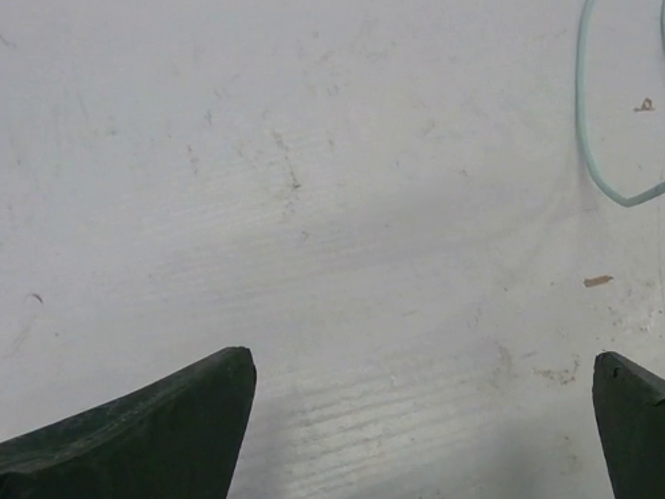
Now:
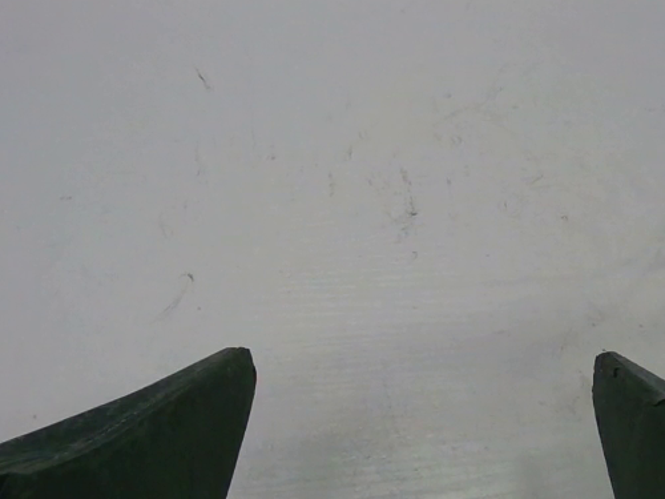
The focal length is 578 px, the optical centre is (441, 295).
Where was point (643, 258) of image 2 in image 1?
[547, 209]
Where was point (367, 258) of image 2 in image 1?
[251, 246]
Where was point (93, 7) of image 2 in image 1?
out of view
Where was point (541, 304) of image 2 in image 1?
[450, 273]
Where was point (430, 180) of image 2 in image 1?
[309, 142]
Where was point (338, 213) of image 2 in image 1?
[208, 195]
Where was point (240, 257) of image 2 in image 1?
[96, 264]
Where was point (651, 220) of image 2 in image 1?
[551, 165]
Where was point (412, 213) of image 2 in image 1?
[295, 185]
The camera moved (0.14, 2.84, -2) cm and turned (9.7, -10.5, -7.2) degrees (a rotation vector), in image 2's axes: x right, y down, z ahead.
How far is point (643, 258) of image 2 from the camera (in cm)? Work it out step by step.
Same point in image 1: (547, 209)
Lens distortion: small
Corrected for the turn = (547, 209) rotated by (-9.7, 10.5, 7.2) degrees = (664, 327)
Shift in y = 327 - 258 = 69 px
Pixels from centre = 327 - 295 = 32 px
Depth = (focal length × move down - pixels from centre × move ahead) / shift = (578 × 2.84 - 32 × (-2)) / 69 = (1641.52 - (-64)) / 69 = 1705.52 / 69 = 24.7 cm
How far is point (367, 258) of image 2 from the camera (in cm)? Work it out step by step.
Same point in image 1: (251, 246)
Lens distortion: small
Corrected for the turn = (251, 246) rotated by (-9.7, 10.5, 7.2) degrees = (364, 328)
Shift in y = 328 - 258 = 70 px
Pixels from centre = 328 - 295 = 33 px
Depth = (focal length × move down - pixels from centre × move ahead) / shift = (578 × 2.84 - 33 × (-2)) / 70 = (1641.52 - (-66)) / 70 = 1707.52 / 70 = 24.4 cm
